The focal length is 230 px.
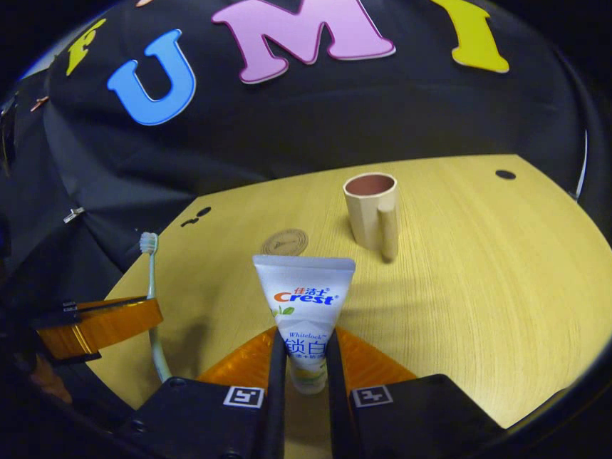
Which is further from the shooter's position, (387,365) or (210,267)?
(210,267)

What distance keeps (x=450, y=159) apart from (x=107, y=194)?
123.5cm

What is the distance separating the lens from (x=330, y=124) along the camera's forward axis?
51.3cm

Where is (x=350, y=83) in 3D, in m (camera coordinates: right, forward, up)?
(0.102, 0.412, 0.372)

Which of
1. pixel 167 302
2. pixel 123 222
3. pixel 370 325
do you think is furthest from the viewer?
pixel 123 222

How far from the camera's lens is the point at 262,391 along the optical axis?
0.217 feet

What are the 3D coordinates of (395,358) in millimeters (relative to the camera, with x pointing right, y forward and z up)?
(91, 187, -150)

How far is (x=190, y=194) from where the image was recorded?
82.6cm

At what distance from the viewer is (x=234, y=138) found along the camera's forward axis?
0.574m

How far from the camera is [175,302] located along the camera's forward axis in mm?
364

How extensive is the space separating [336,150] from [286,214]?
243 mm

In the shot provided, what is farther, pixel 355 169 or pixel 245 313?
pixel 355 169

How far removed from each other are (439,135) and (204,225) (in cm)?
71.5

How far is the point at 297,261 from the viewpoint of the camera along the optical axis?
10.6cm

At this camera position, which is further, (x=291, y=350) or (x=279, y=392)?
(x=291, y=350)

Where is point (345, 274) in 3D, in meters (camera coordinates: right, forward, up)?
(0.018, 0.102, -0.023)

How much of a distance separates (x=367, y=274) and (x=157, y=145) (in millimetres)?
751

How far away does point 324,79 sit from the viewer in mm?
411

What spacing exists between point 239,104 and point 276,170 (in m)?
0.254

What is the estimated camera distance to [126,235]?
2.608 ft

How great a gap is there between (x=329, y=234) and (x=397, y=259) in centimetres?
14.4

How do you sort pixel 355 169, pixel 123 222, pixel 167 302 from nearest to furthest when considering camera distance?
pixel 167 302 < pixel 355 169 < pixel 123 222

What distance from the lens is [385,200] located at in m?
0.288
